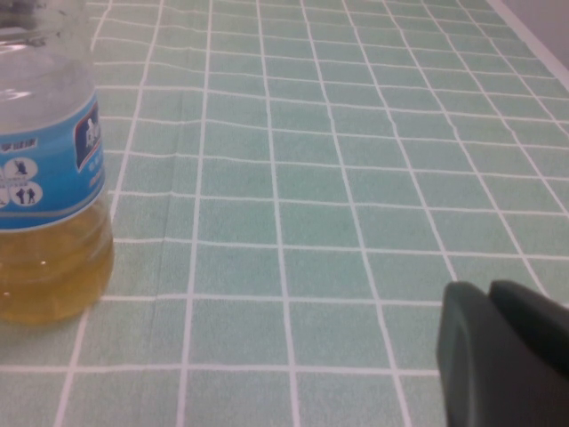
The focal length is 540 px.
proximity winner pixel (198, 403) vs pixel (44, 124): pixel (44, 124)
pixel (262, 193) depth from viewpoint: 38.5 cm
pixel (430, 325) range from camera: 31.2 cm
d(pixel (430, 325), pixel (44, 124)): 22.6 cm
